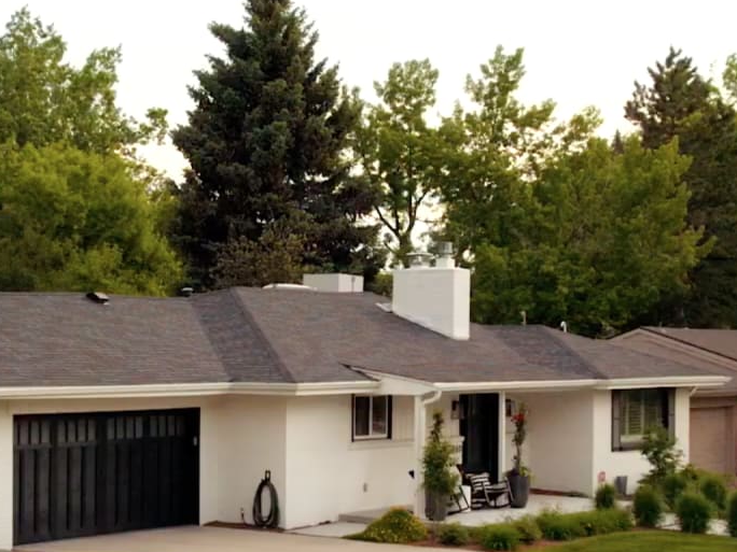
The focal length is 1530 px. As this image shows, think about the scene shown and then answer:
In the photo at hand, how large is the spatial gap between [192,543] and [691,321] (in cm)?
4931

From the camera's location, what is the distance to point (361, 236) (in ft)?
188

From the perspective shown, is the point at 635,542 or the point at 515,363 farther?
the point at 515,363

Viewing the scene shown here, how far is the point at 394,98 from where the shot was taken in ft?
214

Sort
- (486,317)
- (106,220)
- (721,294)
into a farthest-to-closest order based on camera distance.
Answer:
(721,294) > (486,317) > (106,220)

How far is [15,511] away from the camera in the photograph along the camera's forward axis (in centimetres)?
2268

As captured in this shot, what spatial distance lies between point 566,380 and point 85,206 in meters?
21.2

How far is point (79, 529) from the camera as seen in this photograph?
78.2 ft

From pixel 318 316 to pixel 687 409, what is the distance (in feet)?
34.5

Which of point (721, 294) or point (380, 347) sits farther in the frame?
point (721, 294)

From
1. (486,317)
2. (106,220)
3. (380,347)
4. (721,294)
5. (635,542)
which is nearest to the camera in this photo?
(635,542)

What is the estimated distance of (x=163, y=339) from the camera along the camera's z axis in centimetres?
2655

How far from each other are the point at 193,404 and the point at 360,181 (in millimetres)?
32844

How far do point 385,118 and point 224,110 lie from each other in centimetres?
1154

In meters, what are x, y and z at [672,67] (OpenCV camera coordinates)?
(15.77, -10.82, 81.41)

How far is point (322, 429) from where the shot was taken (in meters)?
26.3

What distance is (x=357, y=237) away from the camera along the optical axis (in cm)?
5688

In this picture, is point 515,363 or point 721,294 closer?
point 515,363

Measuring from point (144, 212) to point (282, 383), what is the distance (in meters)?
25.0

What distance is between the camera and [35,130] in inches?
2384

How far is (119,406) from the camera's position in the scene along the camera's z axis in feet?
80.1

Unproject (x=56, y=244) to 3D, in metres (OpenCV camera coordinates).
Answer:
(-9.29, -0.93, 44.98)

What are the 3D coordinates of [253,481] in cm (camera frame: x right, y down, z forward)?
(-197, 352, 2585)
